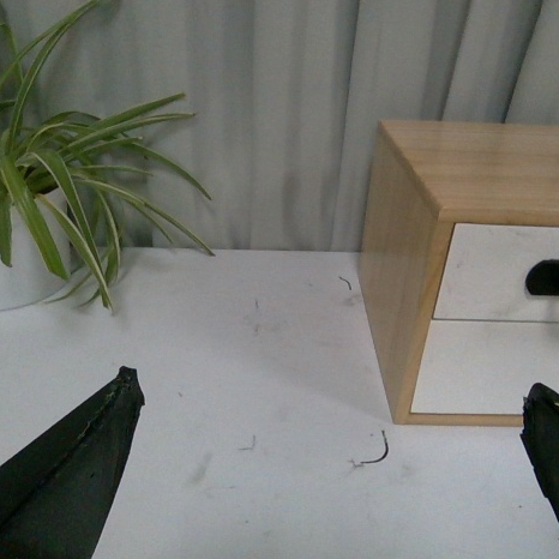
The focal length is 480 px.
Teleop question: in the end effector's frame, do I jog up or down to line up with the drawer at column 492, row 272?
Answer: down
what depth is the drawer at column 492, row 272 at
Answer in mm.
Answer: approximately 341mm
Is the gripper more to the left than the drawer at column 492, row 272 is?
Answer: yep
